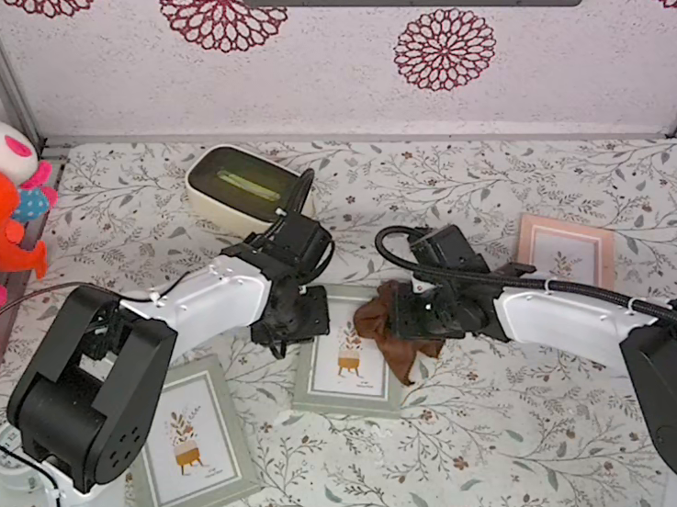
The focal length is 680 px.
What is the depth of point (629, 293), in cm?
104.2
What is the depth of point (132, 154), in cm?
122.3
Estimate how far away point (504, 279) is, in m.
0.72
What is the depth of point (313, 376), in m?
0.93
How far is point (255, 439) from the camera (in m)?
0.89
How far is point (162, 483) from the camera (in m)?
0.84
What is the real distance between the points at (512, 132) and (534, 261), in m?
0.32
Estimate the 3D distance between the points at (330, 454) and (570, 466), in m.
0.31
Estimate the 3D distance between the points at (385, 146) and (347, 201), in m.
0.15
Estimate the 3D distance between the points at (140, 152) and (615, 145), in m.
0.86
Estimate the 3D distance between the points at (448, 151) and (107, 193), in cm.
60.3
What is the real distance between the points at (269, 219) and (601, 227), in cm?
53.9
